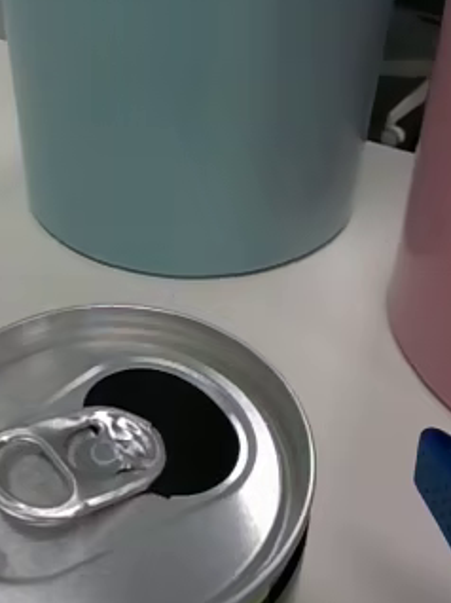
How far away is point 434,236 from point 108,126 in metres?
0.111

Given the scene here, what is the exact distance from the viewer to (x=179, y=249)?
278 mm

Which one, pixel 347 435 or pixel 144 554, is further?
pixel 347 435

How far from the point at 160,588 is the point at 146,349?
0.120ft

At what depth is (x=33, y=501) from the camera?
8.6 cm

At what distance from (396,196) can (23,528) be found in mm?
288

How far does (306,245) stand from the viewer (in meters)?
0.297

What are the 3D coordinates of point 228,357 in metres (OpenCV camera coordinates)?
(0.000, 0.008, 0.107)

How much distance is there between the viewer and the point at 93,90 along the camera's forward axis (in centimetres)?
24.3

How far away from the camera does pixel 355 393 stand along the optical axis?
0.806 feet

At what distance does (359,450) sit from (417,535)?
0.030 meters

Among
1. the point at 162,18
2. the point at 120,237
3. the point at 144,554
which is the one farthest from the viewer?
the point at 120,237

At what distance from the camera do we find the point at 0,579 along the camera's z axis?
0.256 ft

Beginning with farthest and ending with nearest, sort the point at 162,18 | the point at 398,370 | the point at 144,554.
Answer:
the point at 398,370, the point at 162,18, the point at 144,554

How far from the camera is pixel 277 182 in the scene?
269 mm

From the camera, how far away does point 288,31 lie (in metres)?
0.232

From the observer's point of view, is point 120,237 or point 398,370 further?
point 120,237

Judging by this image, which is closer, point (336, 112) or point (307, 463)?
point (307, 463)

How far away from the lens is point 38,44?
24.4 centimetres

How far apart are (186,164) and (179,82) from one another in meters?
0.030

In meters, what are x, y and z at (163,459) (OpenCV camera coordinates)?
(-0.008, 0.019, 0.093)

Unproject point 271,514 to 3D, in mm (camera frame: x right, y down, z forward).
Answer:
(5, 24, 88)

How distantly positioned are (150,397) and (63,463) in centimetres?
1.6
